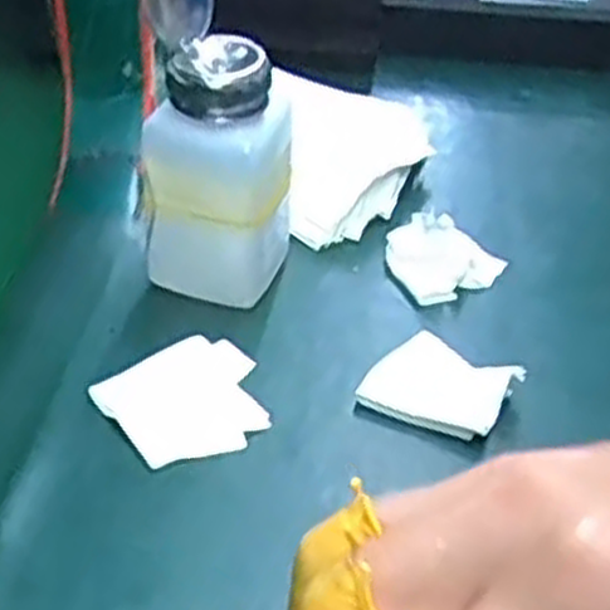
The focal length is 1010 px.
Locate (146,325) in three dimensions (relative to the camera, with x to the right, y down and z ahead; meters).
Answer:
(-0.068, 0.010, 0.439)

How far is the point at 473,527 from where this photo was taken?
0.653ft

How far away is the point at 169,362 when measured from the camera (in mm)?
411

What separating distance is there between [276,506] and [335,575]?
16.5cm

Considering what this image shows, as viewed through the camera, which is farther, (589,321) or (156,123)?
(589,321)

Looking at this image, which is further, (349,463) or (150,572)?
(349,463)

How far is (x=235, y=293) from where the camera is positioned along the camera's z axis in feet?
1.46

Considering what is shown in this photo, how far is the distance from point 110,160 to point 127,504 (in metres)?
0.20

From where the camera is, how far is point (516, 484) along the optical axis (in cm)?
20.2

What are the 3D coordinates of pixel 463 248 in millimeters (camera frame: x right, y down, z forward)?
(74, -25, 477)

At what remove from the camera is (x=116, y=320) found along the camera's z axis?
43.9cm

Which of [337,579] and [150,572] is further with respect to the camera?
[150,572]

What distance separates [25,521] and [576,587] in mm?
222

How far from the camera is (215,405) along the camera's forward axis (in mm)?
397

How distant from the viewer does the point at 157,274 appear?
1.493 feet

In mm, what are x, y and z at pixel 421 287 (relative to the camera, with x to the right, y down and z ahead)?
(53, -7, 463)

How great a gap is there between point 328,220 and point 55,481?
0.912ft

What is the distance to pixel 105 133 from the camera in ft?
1.64

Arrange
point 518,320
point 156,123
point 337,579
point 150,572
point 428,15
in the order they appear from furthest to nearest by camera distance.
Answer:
point 428,15 → point 518,320 → point 156,123 → point 150,572 → point 337,579

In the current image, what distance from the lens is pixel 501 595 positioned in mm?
186

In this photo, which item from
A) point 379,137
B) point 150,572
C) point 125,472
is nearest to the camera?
point 150,572

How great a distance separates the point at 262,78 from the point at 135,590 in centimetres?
20.4

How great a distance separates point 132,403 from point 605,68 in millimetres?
409
